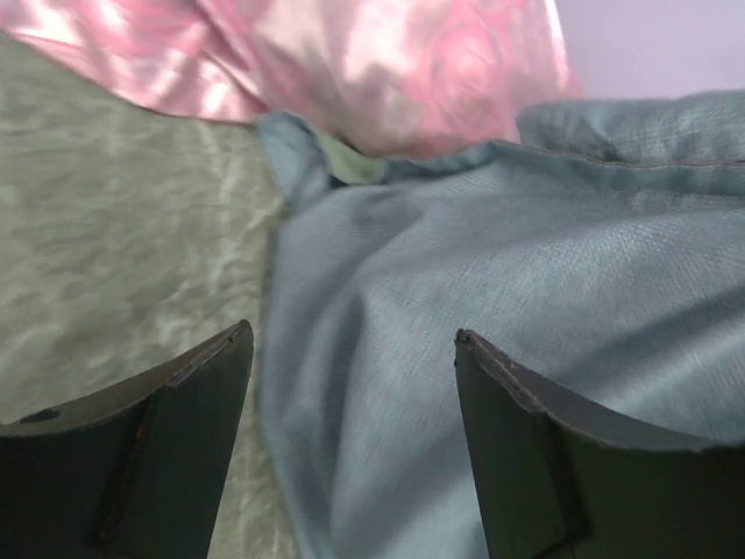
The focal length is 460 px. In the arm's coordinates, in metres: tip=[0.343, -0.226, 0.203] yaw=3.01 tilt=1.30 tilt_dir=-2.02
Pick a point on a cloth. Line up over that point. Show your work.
Cloth: at (412, 76)
Going straight down, the gripper lands at: (126, 365)
Gap right in the image ~ 0.124 m
Gap up in the image ~ 0.216 m
Image right, in the arm's axes = (cos(yaw), sin(yaw)) = (cos(3.01), sin(3.01)) = (-0.991, 0.131)
Image up, in the arm's axes = (-sin(yaw), cos(yaw)) = (-0.131, -0.991)
Move = gap right * image right + gap up * image up = 0.124 * (-0.991, 0.131) + 0.216 * (-0.131, -0.991) = (-0.151, -0.198) m
Target = tip + move = (0.343, -0.226) + (-0.151, -0.198) = (0.192, -0.424) m
Distance to move = sqrt((-0.151)**2 + (-0.198)**2) = 0.249 m
Lined up before the move (within 0.02 m)? 0.249 >= 0.02, so no
